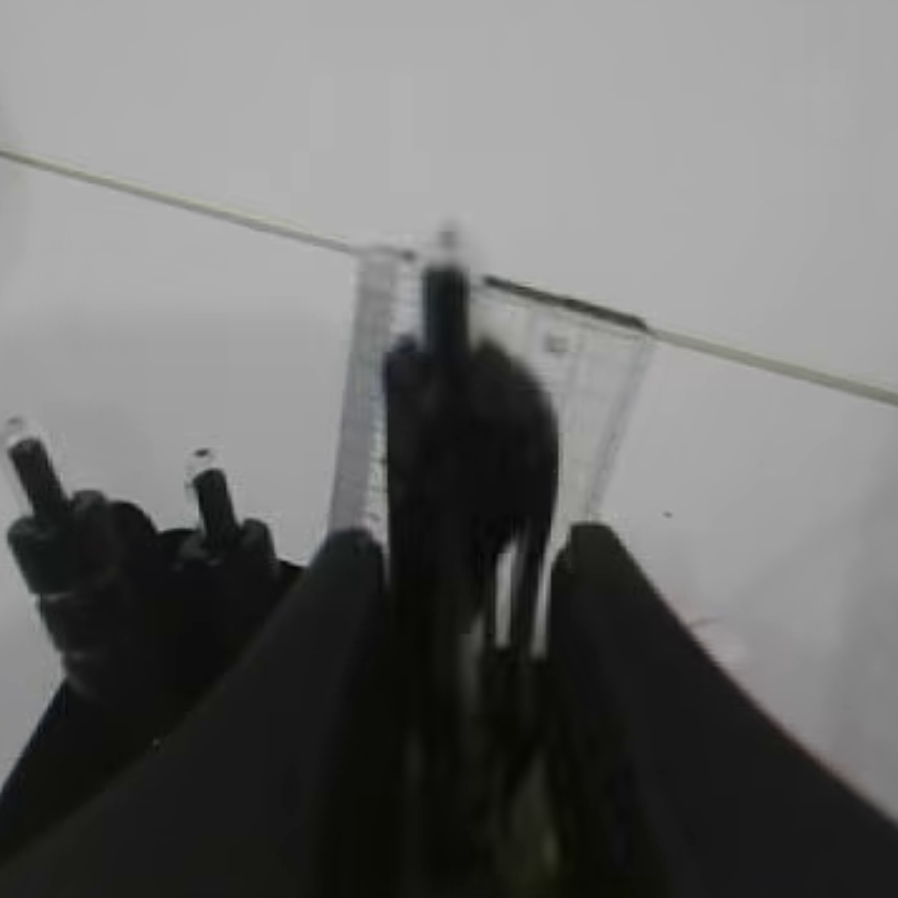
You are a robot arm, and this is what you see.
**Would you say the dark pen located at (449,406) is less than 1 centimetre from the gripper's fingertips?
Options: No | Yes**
No

